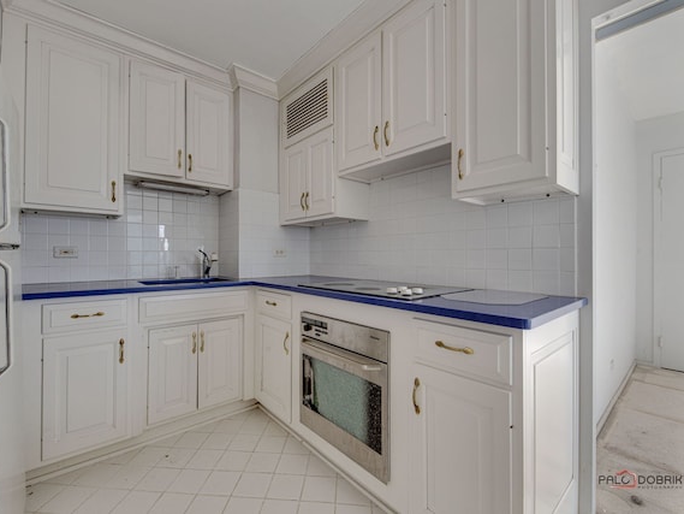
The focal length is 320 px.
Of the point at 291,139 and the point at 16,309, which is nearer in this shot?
the point at 16,309

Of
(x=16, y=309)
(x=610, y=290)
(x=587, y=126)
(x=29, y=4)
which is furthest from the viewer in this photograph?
(x=610, y=290)

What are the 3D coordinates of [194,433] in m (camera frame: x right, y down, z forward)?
(-0.98, 1.17, 2.09)

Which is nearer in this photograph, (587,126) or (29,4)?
(587,126)

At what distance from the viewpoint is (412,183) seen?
6.98ft

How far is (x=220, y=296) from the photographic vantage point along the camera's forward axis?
7.31 ft

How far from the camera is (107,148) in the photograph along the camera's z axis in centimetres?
203

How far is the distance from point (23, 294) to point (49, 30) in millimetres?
1543

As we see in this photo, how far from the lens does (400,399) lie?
54.1 inches

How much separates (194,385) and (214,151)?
5.72 feet

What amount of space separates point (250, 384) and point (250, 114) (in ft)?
7.05

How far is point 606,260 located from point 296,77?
2.59m

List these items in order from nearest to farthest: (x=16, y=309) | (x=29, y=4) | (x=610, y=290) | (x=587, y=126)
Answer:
(x=16, y=309), (x=587, y=126), (x=29, y=4), (x=610, y=290)

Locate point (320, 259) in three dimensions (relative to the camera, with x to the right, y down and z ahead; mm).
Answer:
(-204, 21, 2896)

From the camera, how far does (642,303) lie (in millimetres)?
3444

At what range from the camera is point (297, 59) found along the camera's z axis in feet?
7.89

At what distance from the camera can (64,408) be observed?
1651 millimetres

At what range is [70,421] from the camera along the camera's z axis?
167 cm

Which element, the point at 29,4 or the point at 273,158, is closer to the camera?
the point at 29,4

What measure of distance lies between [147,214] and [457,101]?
228 cm

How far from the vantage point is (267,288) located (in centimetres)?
225

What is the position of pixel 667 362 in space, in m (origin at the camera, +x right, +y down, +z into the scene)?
(3.20, 1.04, 3.30)

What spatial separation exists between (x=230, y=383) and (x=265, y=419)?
360 mm
